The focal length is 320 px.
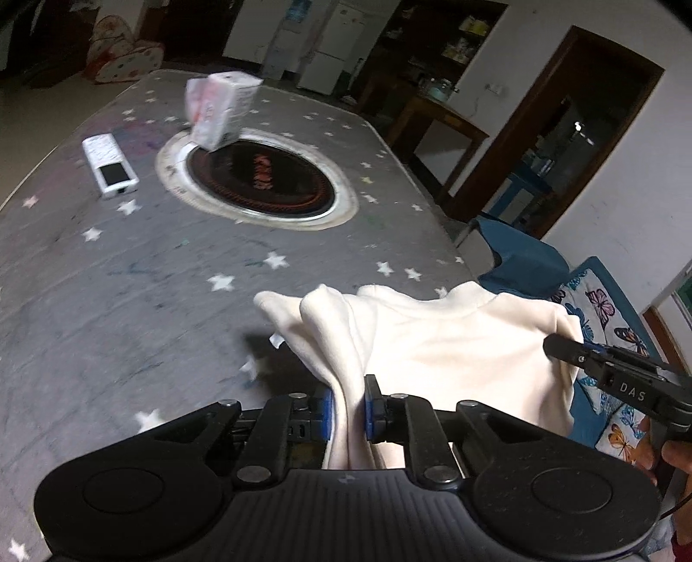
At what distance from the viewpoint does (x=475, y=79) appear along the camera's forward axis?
2.181m

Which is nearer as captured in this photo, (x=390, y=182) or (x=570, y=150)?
(x=390, y=182)

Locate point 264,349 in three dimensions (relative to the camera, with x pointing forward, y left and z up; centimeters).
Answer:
(25.7, 6.9, -3.7)

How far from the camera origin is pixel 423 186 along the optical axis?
9.208 feet

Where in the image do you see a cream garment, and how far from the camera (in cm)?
(450,346), 22.1 cm

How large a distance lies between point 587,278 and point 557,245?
0.420 metres

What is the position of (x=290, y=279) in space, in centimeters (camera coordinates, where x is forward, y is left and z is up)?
(32.3, 5.8, 2.5)

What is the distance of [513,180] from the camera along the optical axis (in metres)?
2.606

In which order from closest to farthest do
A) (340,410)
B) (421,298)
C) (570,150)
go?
(340,410)
(421,298)
(570,150)

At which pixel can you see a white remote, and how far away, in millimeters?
[110,166], 289 millimeters

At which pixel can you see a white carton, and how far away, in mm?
[220,108], 381 mm

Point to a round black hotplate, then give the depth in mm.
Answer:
(259, 177), 436 mm

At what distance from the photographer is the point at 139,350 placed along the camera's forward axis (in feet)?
0.668

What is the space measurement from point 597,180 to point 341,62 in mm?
3632

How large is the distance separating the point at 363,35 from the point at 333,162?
4.421 m

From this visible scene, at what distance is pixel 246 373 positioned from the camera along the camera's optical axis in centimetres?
23.6

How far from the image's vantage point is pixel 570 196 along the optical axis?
5.178ft

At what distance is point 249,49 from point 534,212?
4.247 meters

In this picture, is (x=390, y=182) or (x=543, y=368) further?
(x=390, y=182)

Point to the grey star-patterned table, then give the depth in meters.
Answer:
(129, 276), 0.237 meters

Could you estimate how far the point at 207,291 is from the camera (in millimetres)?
267

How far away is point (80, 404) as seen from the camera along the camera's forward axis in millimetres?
155
